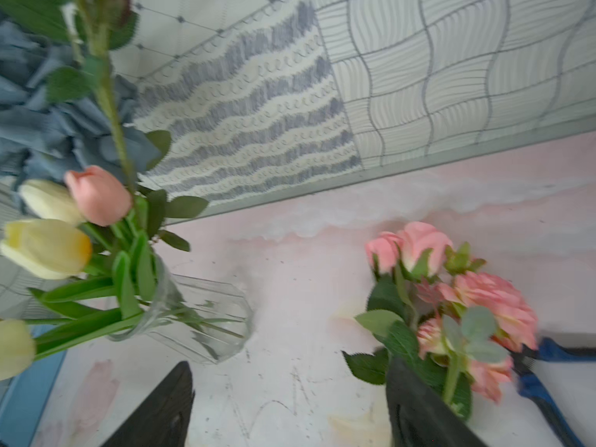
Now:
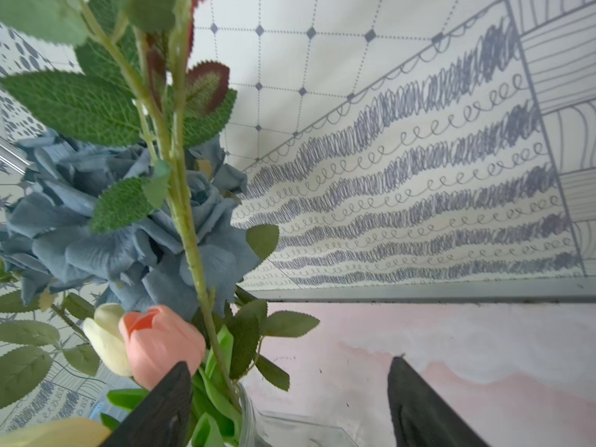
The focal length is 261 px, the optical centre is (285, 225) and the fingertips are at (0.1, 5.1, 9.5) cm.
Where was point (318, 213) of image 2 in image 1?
[202, 133]
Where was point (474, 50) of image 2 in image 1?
[293, 14]
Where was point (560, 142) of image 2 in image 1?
[341, 82]
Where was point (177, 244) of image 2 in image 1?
[97, 128]
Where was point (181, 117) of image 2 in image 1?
[105, 26]
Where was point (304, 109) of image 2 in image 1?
[183, 36]
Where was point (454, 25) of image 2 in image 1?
out of view
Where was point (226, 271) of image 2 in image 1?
[136, 154]
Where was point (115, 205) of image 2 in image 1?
[61, 83]
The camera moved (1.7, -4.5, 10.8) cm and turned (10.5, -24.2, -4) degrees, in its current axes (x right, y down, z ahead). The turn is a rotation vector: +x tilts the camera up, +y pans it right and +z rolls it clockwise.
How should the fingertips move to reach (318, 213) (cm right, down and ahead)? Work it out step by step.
Match in image 1: (202, 133)
Lens distortion: small, but non-square pixels can throw off triangulation
Depth by eye ≈ 35.3 cm
Right of the camera = (x - centre x) * depth / focal length = (318 - 285) * 35.3 / 261 = 4.5 cm
Down from the camera = (y - centre y) * depth / focal length = (213 - 225) * 35.3 / 261 = -1.6 cm
Offset = (right, down, depth) - fingertips = (4.5, -1.6, 35.3) - (0.1, 5.1, 9.5) = (4.4, -6.7, 25.8) cm
Would the fingertips close on that exact spot? no
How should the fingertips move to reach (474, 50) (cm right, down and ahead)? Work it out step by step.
Match in image 1: (293, 14)
Lens distortion: small
With the camera's turn undone = (293, 14) rotated by (-10.5, 24.2, 4) degrees = (417, 70)
Disparity in x = 417 - 474 = -57 px
Pixels from centre = 417 - 285 = 132 px
Depth = (focal length * move right - pixels from centre * move ahead) / disparity = (261 * 1.7 - 132 * 10.8) / (-57) = (443.7 - 1425.6) / (-57) = -981.9 / (-57) = 17.2 cm
Right of the camera ≈ 12.5 cm
Down from the camera ≈ -10.7 cm
Offset = (right, down, depth) - fingertips = (12.5, -10.7, 17.2) - (0.1, 5.1, 9.5) = (12.4, -15.8, 7.7) cm
Would the fingertips close on that exact spot? no
